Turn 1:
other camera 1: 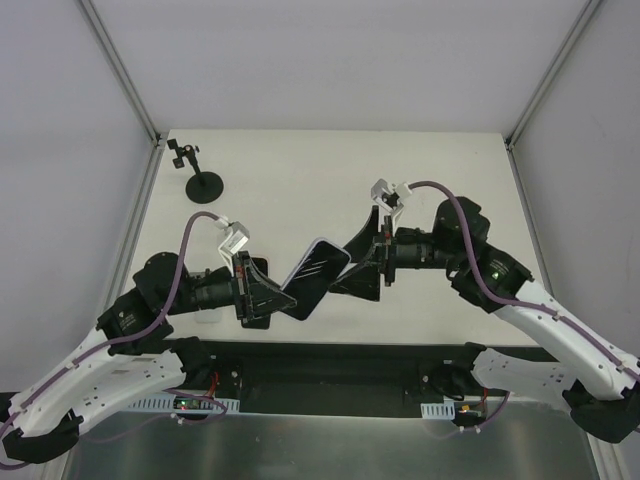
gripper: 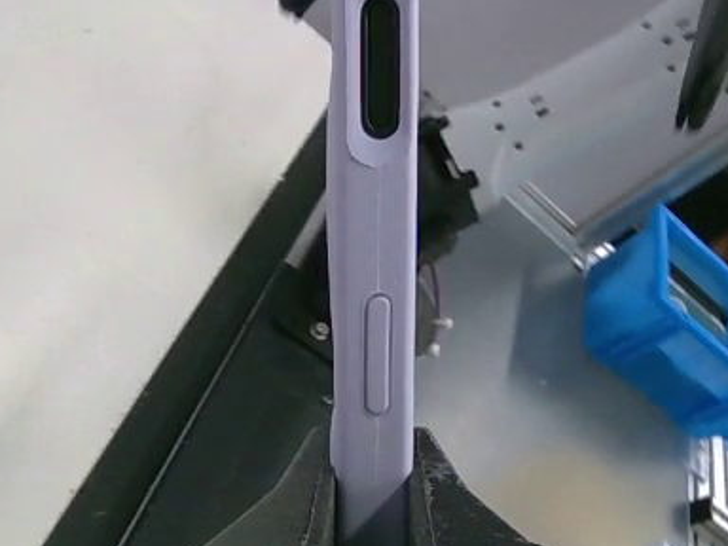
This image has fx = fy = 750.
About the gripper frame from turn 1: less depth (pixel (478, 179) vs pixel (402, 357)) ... Pixel (402, 357)
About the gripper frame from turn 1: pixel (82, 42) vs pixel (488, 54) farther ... Pixel (488, 54)
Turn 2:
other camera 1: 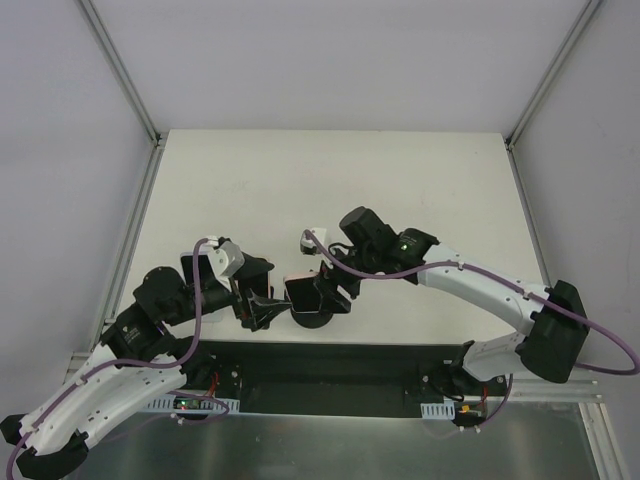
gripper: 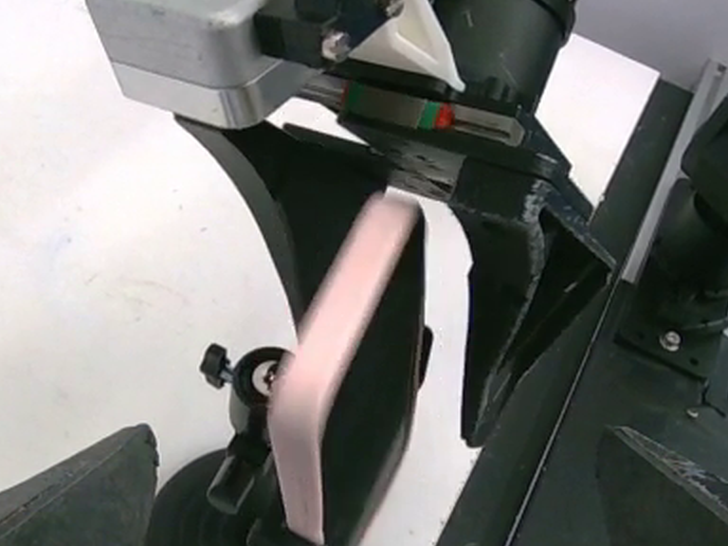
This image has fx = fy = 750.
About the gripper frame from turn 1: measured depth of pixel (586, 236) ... 35.0 inches
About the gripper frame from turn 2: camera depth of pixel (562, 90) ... 27.5 inches
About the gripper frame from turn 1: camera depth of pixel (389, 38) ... 4.3 inches
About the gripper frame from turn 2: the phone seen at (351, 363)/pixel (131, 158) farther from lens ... Pixel (131, 158)
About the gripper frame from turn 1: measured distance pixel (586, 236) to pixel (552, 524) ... 15.1 inches
